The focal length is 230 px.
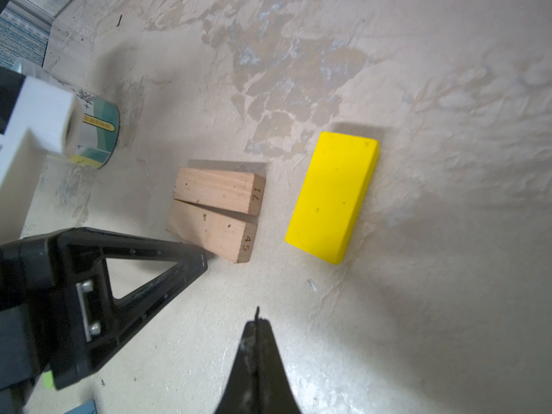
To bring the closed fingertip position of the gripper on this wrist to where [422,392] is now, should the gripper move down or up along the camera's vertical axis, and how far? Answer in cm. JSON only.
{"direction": "down", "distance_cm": 2.7}

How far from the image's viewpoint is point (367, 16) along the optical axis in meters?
0.14

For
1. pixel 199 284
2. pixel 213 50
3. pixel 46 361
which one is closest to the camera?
pixel 46 361

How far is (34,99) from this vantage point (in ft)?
0.34

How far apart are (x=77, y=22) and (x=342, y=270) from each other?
578 millimetres

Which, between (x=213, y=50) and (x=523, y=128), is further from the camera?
(x=213, y=50)

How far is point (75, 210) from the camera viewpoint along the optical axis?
29.1 centimetres

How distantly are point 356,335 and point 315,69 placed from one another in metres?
0.15

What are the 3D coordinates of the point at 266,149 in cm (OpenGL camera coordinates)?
(-0.7, 3.8, -16.2)

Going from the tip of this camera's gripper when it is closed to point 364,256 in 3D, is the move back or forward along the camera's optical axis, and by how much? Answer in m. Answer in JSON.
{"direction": "forward", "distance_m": 0.031}

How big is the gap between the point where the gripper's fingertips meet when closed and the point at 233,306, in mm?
68

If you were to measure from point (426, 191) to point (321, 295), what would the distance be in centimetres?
7.2

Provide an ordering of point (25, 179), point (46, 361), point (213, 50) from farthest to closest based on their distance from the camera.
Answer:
point (213, 50) > point (25, 179) > point (46, 361)

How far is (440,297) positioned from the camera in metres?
0.11

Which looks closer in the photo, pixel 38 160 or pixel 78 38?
pixel 38 160

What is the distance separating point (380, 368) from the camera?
11.6 centimetres

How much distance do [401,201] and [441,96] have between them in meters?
0.05

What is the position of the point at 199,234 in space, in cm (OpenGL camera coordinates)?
(-5.5, -1.8, -16.1)

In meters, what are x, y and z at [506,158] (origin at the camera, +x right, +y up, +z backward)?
(0.096, 0.019, -0.106)

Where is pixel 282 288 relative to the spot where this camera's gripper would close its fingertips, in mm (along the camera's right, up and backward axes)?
(12, 3, -49)

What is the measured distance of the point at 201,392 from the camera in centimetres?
16.1

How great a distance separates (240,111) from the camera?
0.18m

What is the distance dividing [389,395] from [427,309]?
0.04 m

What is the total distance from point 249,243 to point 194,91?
14.5 centimetres

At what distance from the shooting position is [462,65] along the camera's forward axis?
117 mm

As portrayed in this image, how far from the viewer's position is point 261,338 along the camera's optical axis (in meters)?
0.08

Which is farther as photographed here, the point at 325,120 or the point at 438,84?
the point at 325,120
